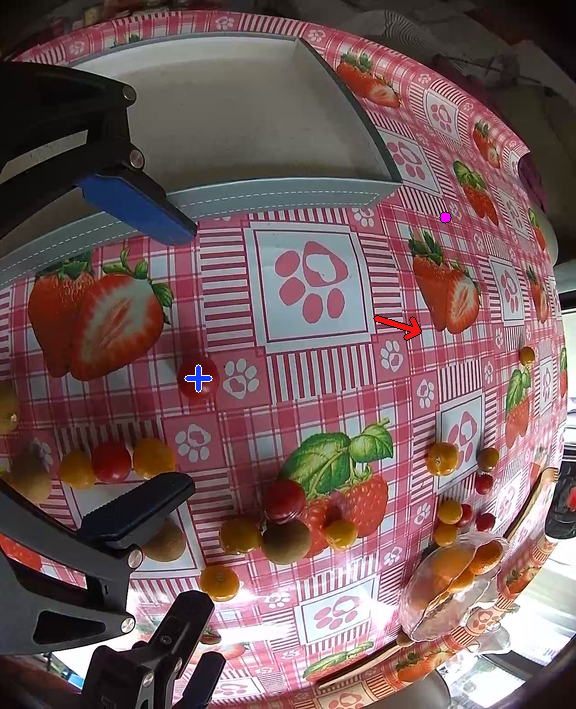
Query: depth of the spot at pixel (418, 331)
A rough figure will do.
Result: 7 inches.
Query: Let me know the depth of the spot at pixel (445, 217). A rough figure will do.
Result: 7 inches.
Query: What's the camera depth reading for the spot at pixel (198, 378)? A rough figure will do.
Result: 5 inches.
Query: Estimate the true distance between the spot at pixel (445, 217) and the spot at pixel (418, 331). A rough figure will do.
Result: 5 inches.
